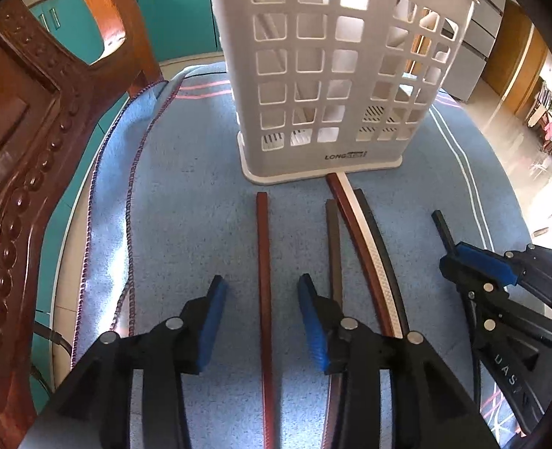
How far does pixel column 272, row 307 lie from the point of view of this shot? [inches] Approx. 4.5 inches
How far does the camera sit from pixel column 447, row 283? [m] Approx. 0.120 meters
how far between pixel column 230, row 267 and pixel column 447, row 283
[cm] Approx. 14.5 centimeters
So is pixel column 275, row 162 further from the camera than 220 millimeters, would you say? Nope
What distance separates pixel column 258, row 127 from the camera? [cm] Approx. 11.0 centimeters
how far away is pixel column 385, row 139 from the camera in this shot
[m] Approx. 0.131 meters
